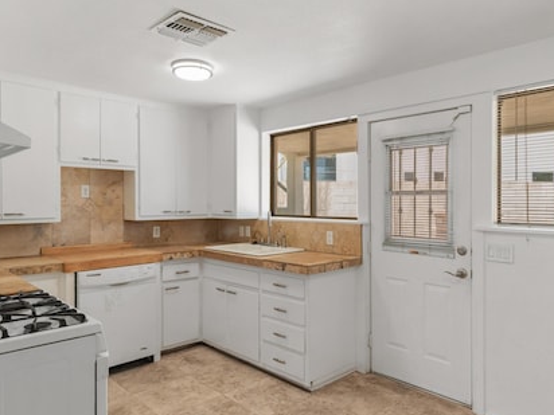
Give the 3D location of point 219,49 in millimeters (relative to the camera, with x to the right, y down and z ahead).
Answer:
(-345, -964, 2676)

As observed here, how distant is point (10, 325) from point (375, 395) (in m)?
2.34

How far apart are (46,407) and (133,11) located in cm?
182

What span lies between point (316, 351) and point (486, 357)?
1.14 metres

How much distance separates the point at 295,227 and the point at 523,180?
6.44ft

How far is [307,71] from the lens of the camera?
311cm

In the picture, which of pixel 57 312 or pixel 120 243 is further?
pixel 120 243

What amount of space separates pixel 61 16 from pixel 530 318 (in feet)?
10.1

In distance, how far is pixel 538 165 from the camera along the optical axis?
2505mm

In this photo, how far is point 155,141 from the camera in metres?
4.07

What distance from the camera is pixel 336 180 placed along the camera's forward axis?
3771mm

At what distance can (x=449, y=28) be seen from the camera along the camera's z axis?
234cm

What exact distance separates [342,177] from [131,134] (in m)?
1.94

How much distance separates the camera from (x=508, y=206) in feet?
8.62

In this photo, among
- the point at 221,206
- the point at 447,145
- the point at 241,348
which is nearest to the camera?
the point at 447,145

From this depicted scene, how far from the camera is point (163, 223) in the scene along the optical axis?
4411mm

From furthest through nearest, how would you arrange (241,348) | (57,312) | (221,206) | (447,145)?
1. (221,206)
2. (241,348)
3. (447,145)
4. (57,312)

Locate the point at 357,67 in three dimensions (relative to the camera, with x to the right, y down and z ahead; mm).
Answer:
(562, -966, 3003)

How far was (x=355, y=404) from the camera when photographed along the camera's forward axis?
9.06 feet

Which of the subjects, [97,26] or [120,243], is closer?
[97,26]

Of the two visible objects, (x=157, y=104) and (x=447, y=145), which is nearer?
(x=447, y=145)

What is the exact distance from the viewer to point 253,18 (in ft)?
7.37

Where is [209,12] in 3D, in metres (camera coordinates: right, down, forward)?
(-0.33, -0.96, 2.19)
